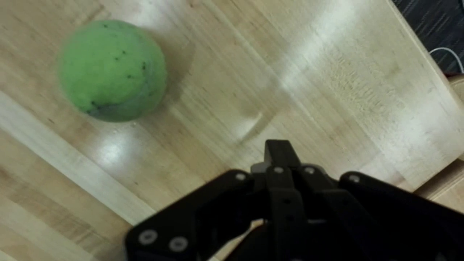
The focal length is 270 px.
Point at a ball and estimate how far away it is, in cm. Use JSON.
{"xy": [113, 71], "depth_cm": 14.9}
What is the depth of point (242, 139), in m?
0.23
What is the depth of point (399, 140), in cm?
23.6
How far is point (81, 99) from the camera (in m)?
0.15
